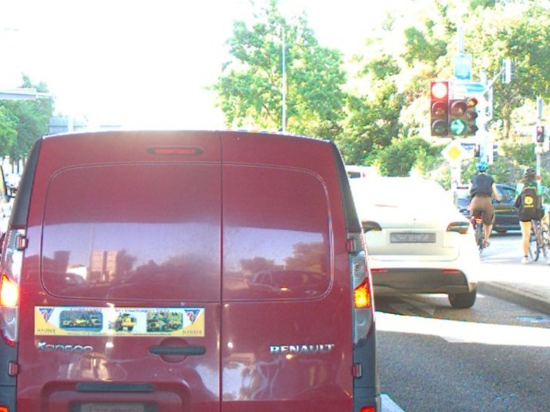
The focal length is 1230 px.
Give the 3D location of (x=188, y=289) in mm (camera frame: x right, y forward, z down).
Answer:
(-359, 5049, 327)

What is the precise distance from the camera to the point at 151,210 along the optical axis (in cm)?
508

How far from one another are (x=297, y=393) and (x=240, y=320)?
1.23 ft

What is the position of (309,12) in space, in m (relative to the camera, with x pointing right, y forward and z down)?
(1.96, 72.04, -10.79)

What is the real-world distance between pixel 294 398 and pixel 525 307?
11.5 metres

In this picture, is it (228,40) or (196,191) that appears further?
(228,40)

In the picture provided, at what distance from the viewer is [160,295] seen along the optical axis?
5.04m

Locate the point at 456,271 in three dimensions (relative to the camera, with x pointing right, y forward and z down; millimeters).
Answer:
(2200, 15170, 766)

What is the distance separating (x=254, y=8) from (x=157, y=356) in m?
71.7

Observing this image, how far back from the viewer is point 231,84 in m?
74.2

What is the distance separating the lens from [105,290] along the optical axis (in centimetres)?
507

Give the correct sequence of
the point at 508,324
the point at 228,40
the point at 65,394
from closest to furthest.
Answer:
the point at 65,394 < the point at 508,324 < the point at 228,40

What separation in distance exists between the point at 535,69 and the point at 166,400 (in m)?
67.8

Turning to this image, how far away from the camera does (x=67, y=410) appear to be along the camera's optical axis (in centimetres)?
498

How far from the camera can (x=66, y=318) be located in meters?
5.04

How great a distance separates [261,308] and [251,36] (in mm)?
69131

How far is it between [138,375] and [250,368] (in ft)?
1.52

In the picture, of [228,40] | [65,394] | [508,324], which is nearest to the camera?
[65,394]

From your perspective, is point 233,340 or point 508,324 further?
point 508,324

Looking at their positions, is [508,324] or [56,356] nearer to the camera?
[56,356]

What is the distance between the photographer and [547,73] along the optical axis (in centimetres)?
7054

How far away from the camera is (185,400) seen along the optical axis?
16.5 ft

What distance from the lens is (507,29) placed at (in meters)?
70.1
